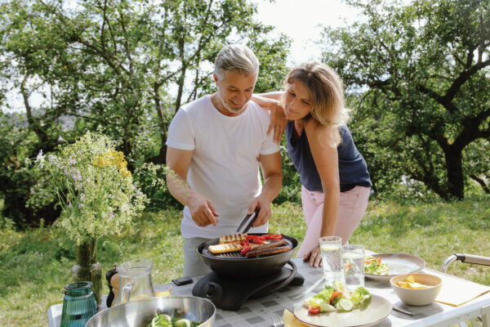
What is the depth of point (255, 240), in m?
1.640
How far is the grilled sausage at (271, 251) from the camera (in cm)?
144.6
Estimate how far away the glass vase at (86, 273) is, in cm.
136.8
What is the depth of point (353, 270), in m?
1.472
